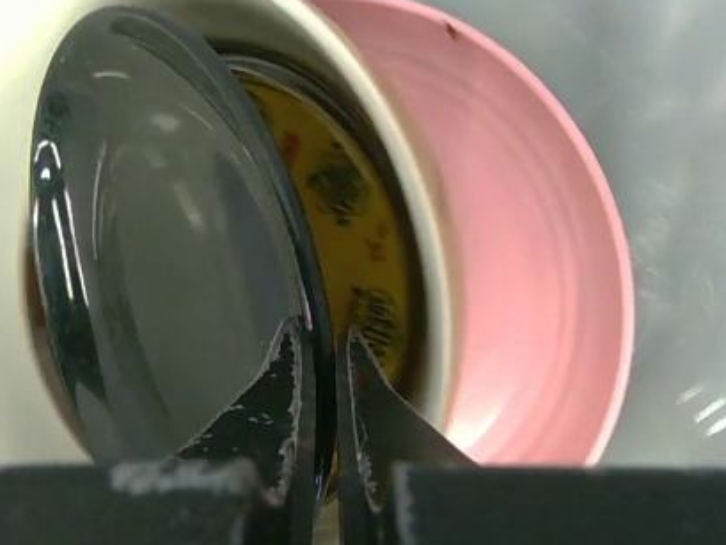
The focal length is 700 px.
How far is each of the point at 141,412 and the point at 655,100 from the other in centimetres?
20.2

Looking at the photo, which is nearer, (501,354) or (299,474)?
(299,474)

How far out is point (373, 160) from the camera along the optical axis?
18.3 cm

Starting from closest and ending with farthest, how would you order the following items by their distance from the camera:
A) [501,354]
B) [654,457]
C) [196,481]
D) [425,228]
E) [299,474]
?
[196,481] < [299,474] < [425,228] < [501,354] < [654,457]

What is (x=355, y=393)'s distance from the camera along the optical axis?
0.104m

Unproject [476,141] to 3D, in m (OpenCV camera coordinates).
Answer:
(0.036, -0.041, 0.219)

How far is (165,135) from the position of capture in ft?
0.583

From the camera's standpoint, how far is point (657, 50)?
244 mm

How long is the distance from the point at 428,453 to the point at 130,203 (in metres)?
0.136

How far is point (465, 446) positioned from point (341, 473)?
161 mm

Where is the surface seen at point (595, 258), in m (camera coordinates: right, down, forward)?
(0.067, -0.004, 0.203)

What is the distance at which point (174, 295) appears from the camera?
0.191 meters

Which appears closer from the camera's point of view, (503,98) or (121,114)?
(121,114)

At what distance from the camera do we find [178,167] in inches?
7.06

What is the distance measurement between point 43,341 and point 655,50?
0.772ft

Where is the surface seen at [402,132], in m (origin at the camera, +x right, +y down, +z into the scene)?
(0.008, -0.027, 0.136)

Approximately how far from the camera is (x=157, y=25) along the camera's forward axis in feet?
0.527

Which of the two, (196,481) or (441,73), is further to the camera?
(441,73)

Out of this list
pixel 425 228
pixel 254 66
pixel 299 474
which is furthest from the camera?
pixel 254 66

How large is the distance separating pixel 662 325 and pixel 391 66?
13.5 centimetres

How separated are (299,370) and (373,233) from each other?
8.6cm

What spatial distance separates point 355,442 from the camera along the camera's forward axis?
86 mm

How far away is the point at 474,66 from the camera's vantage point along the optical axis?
0.205 meters
